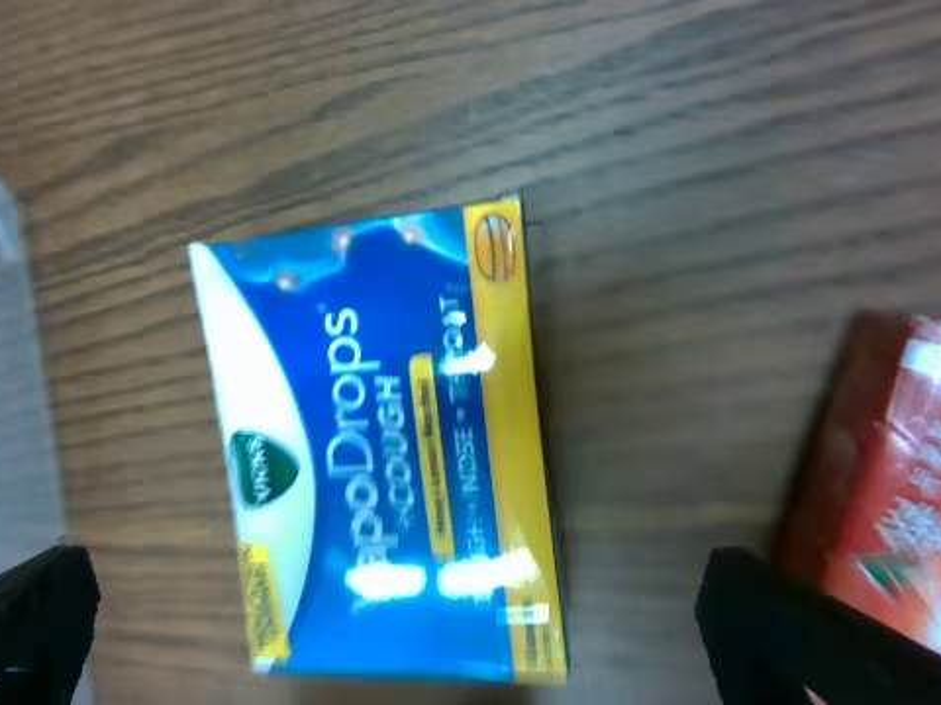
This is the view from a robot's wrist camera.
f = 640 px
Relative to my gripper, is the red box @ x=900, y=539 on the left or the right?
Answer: right
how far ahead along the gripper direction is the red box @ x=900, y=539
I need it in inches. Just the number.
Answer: 1.1
